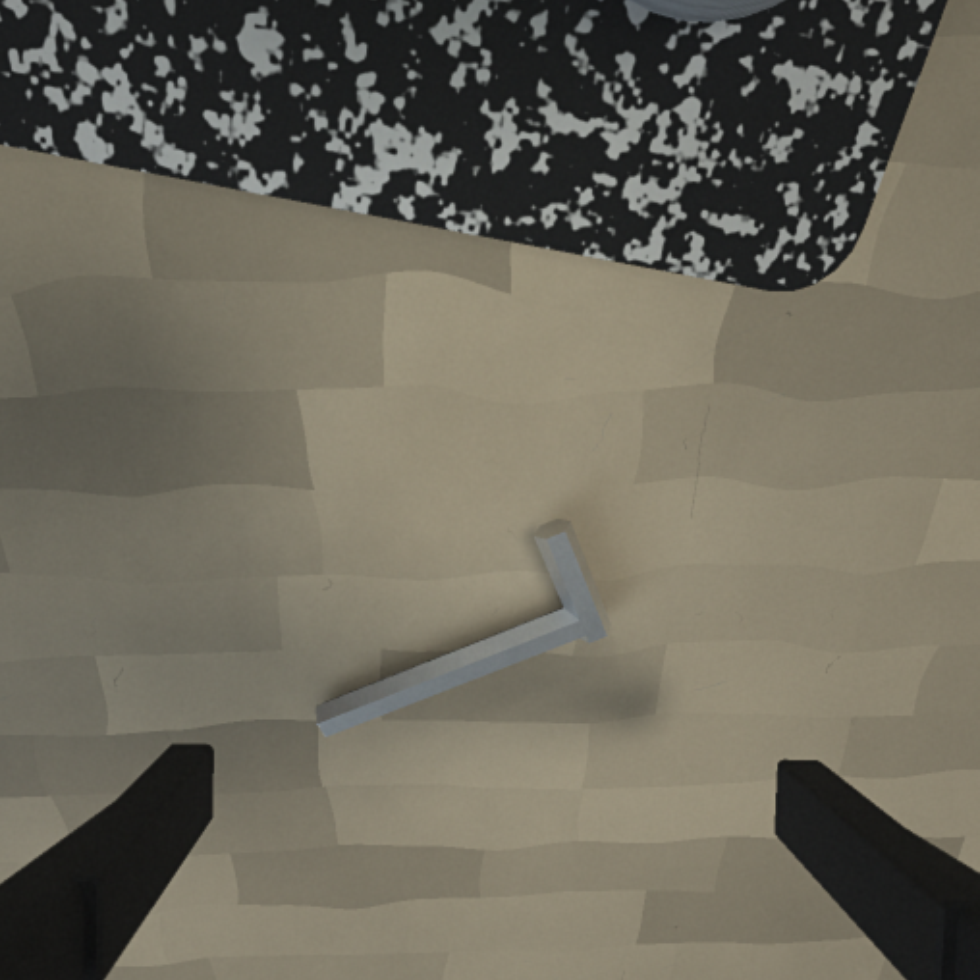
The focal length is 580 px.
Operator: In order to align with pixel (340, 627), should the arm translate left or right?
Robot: Left
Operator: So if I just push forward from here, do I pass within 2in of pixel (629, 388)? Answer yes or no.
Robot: No
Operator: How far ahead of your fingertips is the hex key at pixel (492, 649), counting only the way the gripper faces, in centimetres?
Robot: Around 2.2cm
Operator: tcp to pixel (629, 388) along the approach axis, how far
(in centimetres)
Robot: Around 1.3cm
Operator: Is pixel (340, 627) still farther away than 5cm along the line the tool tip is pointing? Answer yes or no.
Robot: No
